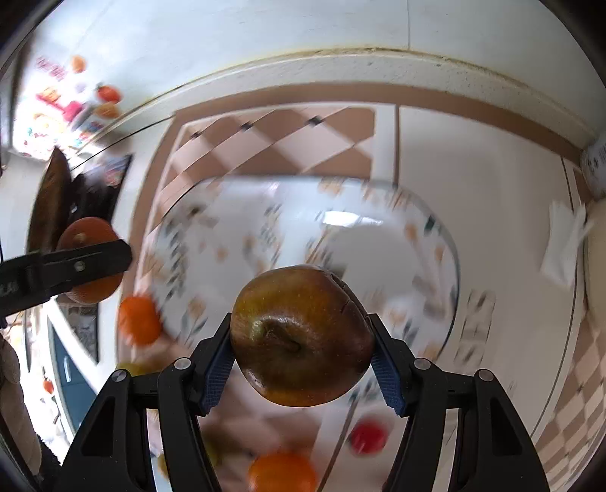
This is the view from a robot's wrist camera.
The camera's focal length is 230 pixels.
1. Need the farther of the point at (312,178) and the point at (223,222) from the camera.
The point at (223,222).
2. Compute the depth of the orange at (138,321) in camera coordinates.
7.7 inches.
3. Which one is closer to the lens, the point at (227,145) or the point at (470,142), in this image?
The point at (470,142).
4. Now find how far the orange at (138,321) is from the point at (223,222).
5.5 inches.
5. Need depth of the point at (218,198) from the camera.
8.2 inches.
6. depth of the point at (400,352)
3.0 inches.
7. Is the gap between the camera and the point at (179,239) smaller than 20 inches?
Yes.
